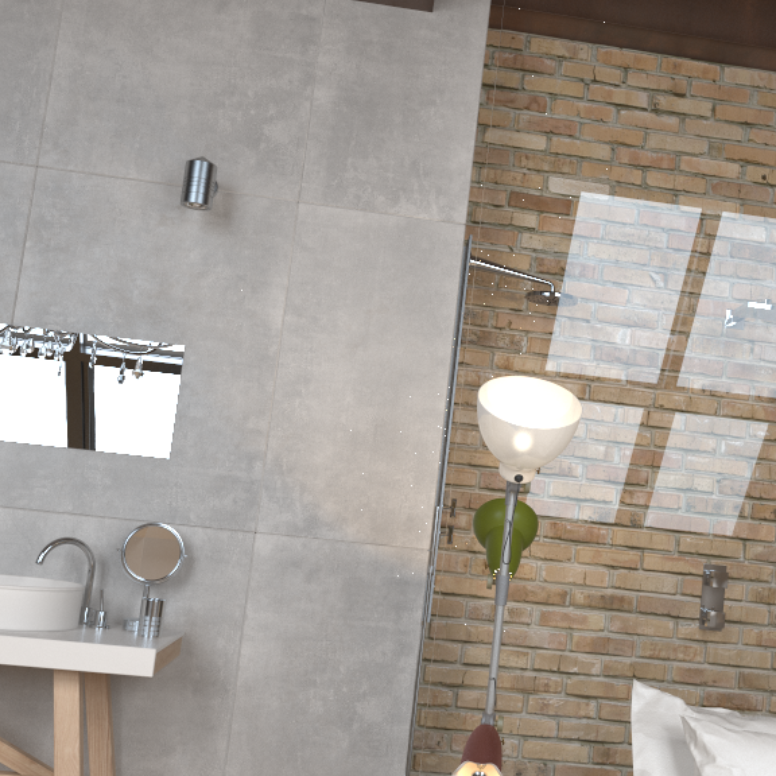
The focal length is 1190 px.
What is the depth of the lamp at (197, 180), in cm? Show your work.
Opposite edges: (199, 157), (199, 210)
Physical size ≈ 17.3 cm
Size in pixels = 210 − 157 = 53 px
Depth = focal length × physical size ÷ size in pixels = 1190 × 17.3 ÷ 53 = 388.4 cm
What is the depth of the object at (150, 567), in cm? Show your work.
Opposite edges: (161, 522), (127, 629)
Physical size ≈ 35.6 cm
Size in pixels = √((161 − 127)² + (629 − 522)²) = 112 px
Depth = focal length × physical size ÷ size in pixels = 1190 × 35.6 ÷ 112 = 378.2 cm
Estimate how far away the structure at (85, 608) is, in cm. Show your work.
Opposite edges: (47, 544), (106, 627)
Physical size ≈ 32.1 cm
Size in pixels = √((106 − 47)² + (627 − 544)²) = 102 px
Depth = focal length × physical size ÷ size in pixels = 1190 × 32.1 ÷ 102 = 374.5 cm
